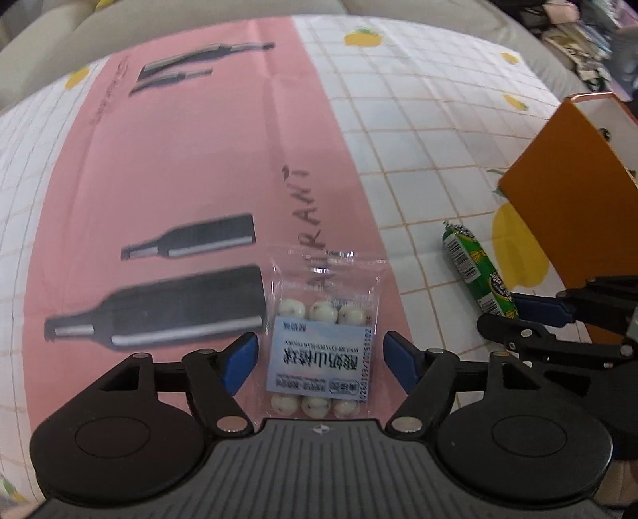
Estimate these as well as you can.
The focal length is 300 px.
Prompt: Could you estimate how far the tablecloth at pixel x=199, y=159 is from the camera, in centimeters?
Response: approximately 21.4 centimeters

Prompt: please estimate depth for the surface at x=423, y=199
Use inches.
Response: approximately 8.6 inches

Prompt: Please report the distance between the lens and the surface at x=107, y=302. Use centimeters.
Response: approximately 16.5 centimeters

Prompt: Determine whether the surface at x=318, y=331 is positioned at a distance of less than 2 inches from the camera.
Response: no

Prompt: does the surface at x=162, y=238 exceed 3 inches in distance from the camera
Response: yes

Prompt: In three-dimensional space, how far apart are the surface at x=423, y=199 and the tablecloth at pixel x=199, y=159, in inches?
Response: approximately 7.1 inches

